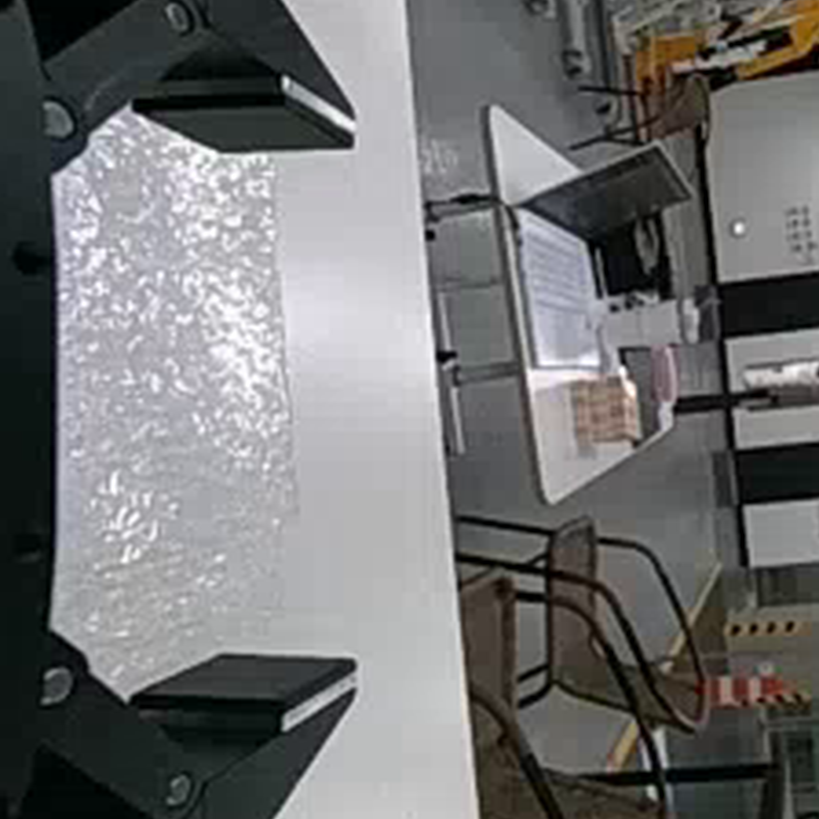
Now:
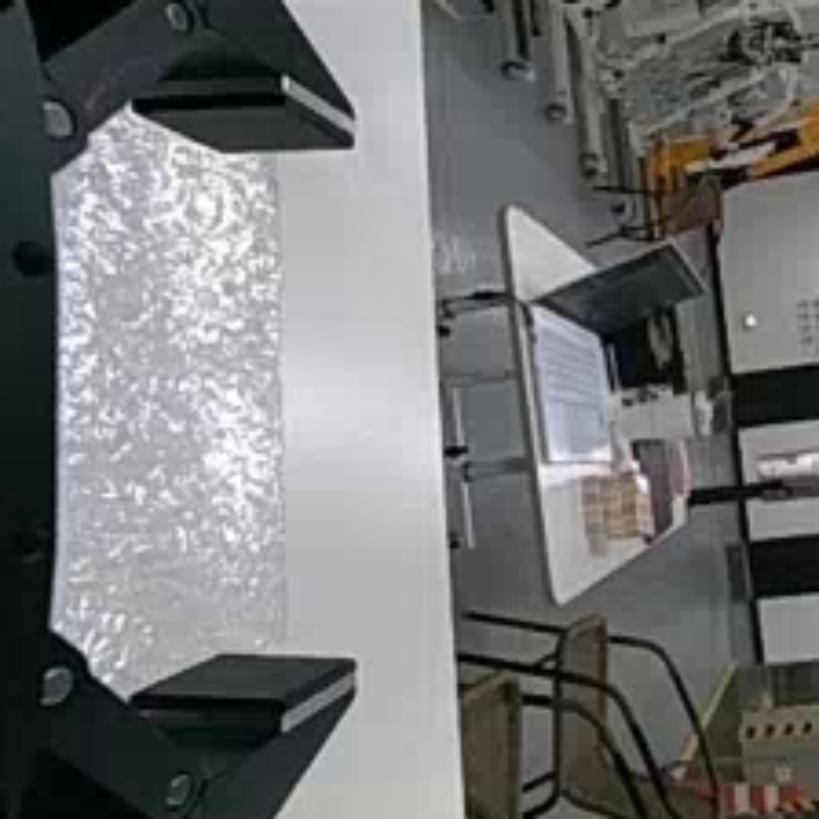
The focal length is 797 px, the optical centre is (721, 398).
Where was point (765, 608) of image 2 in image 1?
[751, 514]
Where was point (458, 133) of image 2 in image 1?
[436, 27]
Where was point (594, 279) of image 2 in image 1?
[579, 183]
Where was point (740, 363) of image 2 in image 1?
[727, 272]
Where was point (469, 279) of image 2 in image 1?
[454, 181]
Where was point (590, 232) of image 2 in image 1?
[575, 134]
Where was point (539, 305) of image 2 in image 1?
[524, 209]
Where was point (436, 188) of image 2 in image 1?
[415, 86]
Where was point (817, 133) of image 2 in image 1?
[808, 31]
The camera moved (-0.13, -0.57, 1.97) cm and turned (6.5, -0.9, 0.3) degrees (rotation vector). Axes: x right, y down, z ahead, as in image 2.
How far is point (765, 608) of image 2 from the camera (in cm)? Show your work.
Same point in image 1: (751, 514)
Lens distortion: small
With the camera's turn undone = (751, 514) rotated by (-6.5, 0.9, -0.3) degrees = (765, 608)
Shift in x = 765 - 765 = 0 px, too small to triangulate
Depth by eye ≈ 913.4 cm
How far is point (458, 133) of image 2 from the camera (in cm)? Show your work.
Same point in image 1: (436, 27)
Lens distortion: small
With the camera's turn undone = (436, 27) rotated by (-6.5, 0.9, -0.3) degrees = (461, 135)
Shift in x = 461 - 458 = 3 px, too small to triangulate
Depth by eye ≈ 285.5 cm
